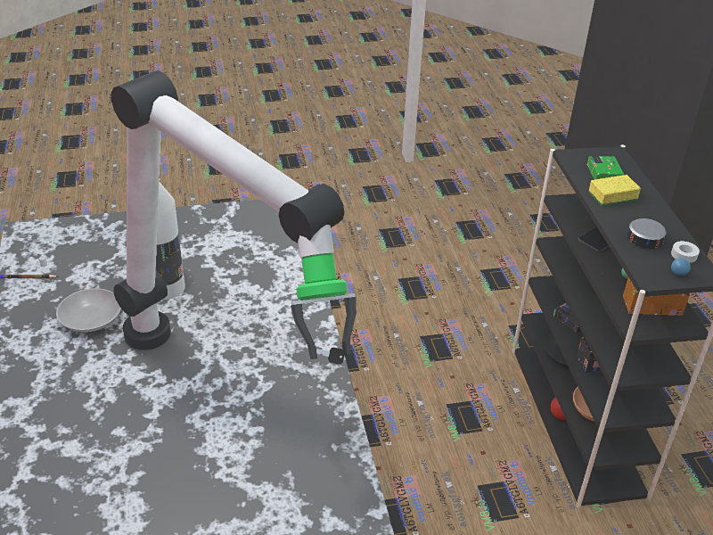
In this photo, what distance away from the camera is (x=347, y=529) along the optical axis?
1.493 metres

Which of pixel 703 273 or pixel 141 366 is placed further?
pixel 703 273

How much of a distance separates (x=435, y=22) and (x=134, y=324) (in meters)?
3.715

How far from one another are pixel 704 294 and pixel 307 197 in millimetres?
2206

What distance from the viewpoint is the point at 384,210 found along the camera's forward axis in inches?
138.29

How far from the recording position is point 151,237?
1647 millimetres

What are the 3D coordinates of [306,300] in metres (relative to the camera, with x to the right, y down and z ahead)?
(-0.082, 0.053, 1.414)

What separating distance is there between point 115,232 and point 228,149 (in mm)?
846

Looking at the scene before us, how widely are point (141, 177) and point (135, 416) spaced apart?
47.6 cm

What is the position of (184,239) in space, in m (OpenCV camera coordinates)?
(-0.424, -0.069, 2.140)

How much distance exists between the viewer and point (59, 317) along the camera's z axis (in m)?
1.857

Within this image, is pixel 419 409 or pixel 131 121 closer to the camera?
pixel 131 121

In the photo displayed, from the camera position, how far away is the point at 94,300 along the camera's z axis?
6.335 feet

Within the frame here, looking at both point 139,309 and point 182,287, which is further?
point 182,287

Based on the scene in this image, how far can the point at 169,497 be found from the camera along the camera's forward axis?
60.39 inches

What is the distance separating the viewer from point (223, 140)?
1416mm

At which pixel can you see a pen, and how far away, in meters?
[27, 275], 1.998 meters

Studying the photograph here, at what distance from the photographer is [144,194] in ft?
5.112
